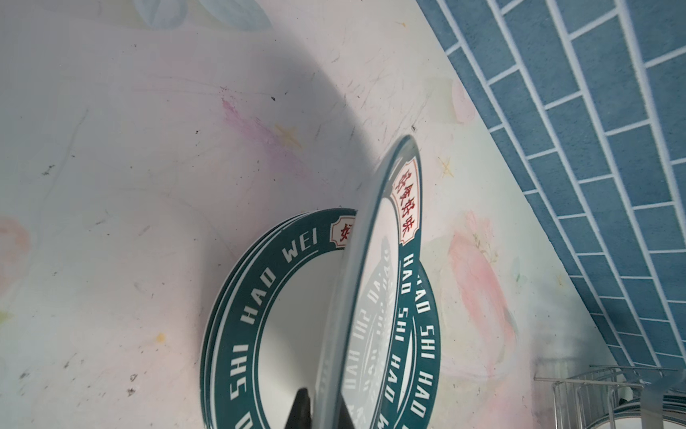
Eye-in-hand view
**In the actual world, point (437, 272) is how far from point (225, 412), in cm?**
My estimate is 23.2 centimeters.

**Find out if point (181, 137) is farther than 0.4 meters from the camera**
no

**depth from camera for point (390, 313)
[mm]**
Estimated at 180 millimeters.

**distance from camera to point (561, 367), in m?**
It's about 0.442 meters away.

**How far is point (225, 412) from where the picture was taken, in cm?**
Point (225, 412) sits about 11.5 centimeters away.

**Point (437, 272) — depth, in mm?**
Looks like 288 millimeters.

